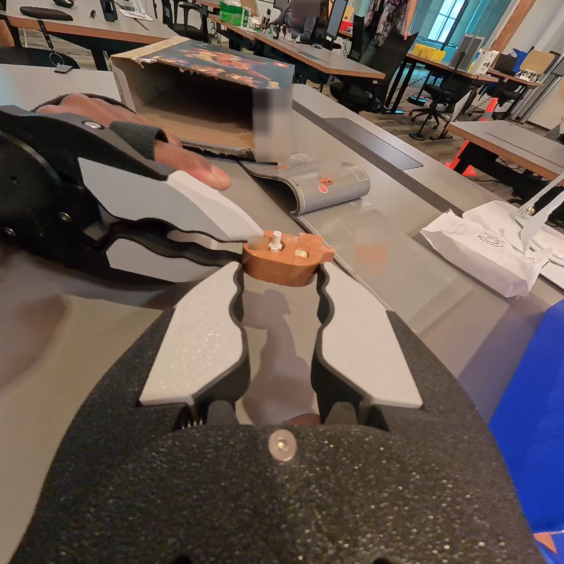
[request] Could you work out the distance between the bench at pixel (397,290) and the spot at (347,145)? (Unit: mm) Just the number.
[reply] 381
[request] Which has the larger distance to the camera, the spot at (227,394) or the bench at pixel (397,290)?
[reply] bench at pixel (397,290)
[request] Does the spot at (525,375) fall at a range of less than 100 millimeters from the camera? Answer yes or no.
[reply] no
